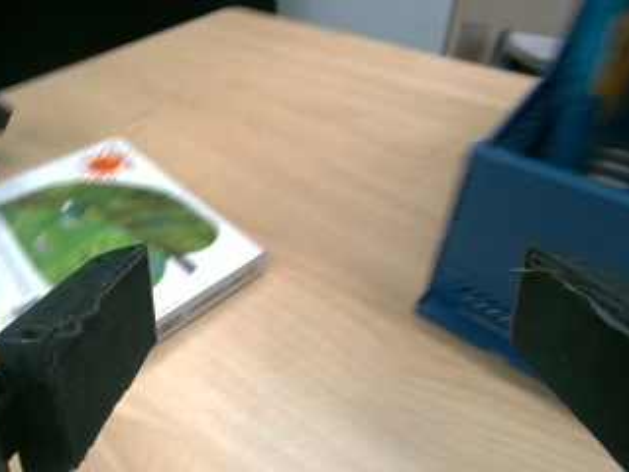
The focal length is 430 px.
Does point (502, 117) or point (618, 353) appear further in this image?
point (502, 117)

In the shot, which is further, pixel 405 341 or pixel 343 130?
pixel 343 130

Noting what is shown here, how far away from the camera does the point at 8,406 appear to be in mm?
54

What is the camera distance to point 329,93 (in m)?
0.407

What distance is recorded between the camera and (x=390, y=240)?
26.4 cm

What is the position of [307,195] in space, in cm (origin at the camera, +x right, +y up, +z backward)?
(-0.5, 2.8, -29.4)

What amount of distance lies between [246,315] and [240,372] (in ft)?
0.105

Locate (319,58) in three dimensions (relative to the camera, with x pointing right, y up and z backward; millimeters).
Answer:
(5, 195, -468)

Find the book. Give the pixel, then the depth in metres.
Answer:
(101, 231), 0.243 metres

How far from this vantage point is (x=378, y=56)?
1.556 ft

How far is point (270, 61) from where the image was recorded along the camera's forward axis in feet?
1.501

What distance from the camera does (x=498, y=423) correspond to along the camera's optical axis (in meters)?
0.185

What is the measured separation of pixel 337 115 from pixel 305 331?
0.734 ft

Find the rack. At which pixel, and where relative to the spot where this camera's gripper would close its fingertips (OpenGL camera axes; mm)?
[569, 215], offset (89, 14, -47)

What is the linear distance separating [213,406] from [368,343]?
7.9 cm

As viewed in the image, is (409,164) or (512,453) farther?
(409,164)

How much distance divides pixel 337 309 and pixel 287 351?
0.116ft

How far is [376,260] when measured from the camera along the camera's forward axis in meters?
0.252

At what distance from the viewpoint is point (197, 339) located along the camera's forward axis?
21.0cm
